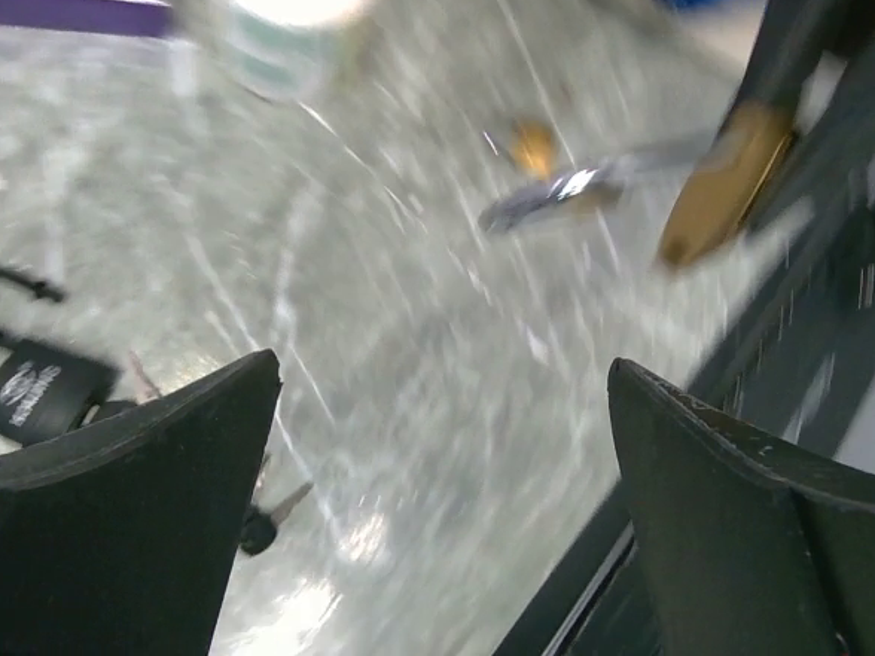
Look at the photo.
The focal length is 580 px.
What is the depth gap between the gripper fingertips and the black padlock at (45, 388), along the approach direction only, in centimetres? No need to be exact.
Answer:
About 8 centimetres.
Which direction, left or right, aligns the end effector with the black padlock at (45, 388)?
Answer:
Left.
